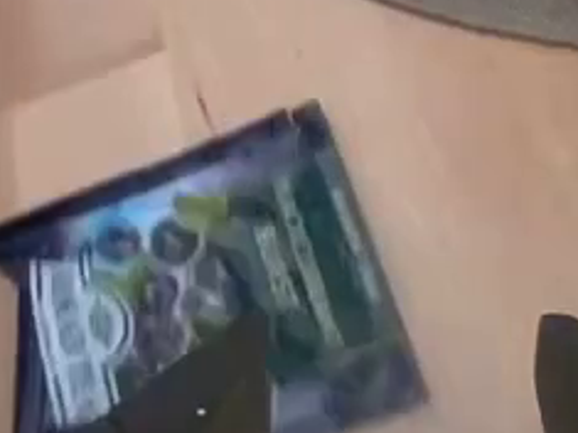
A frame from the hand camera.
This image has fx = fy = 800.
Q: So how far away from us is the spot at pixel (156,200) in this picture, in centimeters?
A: In this image, the depth of the spot at pixel (156,200) is roughly 16.9 centimeters.
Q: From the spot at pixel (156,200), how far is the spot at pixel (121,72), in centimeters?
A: The actual distance between the spot at pixel (156,200) and the spot at pixel (121,72) is close to 4.0 centimeters.
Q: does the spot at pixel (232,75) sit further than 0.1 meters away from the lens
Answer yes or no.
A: yes
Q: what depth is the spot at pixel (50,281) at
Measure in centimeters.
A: From where the picture was taken, the spot at pixel (50,281) is about 16.4 centimeters away.
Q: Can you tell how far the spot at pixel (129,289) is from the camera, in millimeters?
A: The range from the camera to the spot at pixel (129,289) is 161 millimeters.
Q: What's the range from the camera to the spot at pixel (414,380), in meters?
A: The spot at pixel (414,380) appears at a camera distance of 0.145 meters.
